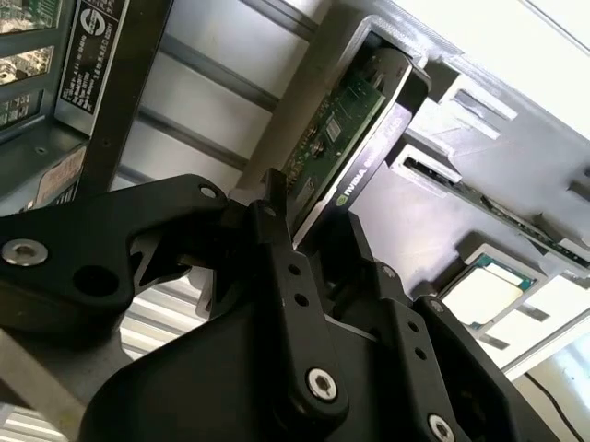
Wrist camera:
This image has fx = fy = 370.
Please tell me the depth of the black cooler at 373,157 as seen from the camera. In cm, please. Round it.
The black cooler at 373,157 sits about 12 cm away.
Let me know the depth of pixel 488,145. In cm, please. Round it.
20 cm or so.
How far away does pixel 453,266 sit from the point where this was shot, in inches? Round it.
About 9 in from the camera.
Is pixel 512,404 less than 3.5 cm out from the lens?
no
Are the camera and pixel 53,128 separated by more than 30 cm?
no
